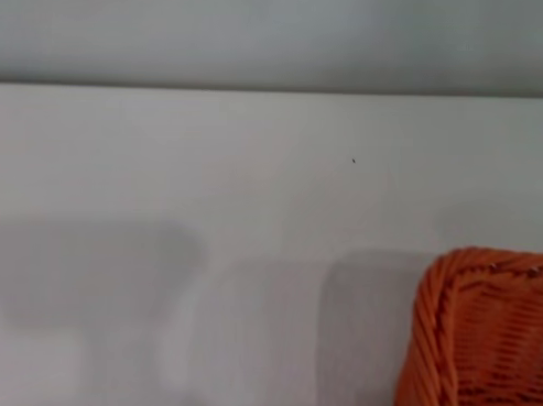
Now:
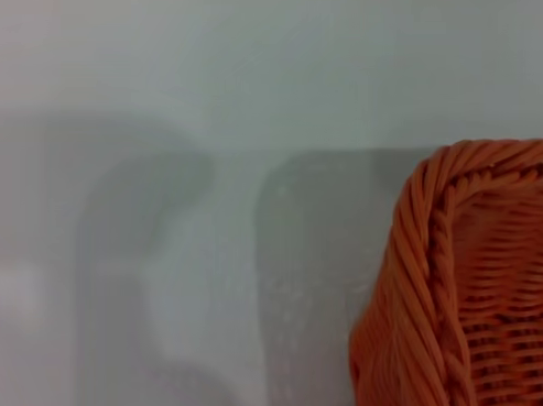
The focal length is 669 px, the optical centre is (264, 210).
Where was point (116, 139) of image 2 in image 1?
[309, 290]
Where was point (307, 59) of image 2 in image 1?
[433, 217]
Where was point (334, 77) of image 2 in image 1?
[455, 228]
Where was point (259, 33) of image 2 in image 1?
[396, 201]
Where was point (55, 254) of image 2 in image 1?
[282, 377]
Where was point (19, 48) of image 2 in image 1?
[241, 231]
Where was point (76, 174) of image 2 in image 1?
[287, 318]
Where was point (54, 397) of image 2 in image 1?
out of view
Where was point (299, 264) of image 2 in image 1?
hidden
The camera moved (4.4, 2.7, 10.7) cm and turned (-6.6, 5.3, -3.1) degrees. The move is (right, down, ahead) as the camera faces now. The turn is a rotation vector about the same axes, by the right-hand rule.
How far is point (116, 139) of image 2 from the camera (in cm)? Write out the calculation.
Match in image 1: (309, 290)
Lens distortion: small
Corrected for the turn = (309, 290) rotated by (6.6, -5.3, 3.1) degrees = (245, 213)
Shift in x = 245 - 116 = 129 px
Pixels from centre = 245 - 264 = -19 px
Depth = (focal length × move right - pixels from centre × move ahead) / shift = (669 × 4.4 - (-19) × 10.7) / 129 = (2943.6 - (-203.3)) / 129 = 3146.9 / 129 = 24.4 cm
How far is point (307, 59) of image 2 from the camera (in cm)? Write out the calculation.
Match in image 1: (433, 217)
Lens distortion: small
Corrected for the turn = (433, 217) rotated by (6.6, -5.3, 3.1) degrees = (371, 148)
Shift in y = 148 - 59 = 89 px
Pixels from centre = 148 - 210 = -62 px
Depth = (focal length × move down - pixels from centre × move ahead) / shift = (669 × 2.7 - (-62) × 10.7) / 89 = (1806.3 - (-663.4)) / 89 = 2469.7 / 89 = 27.7 cm
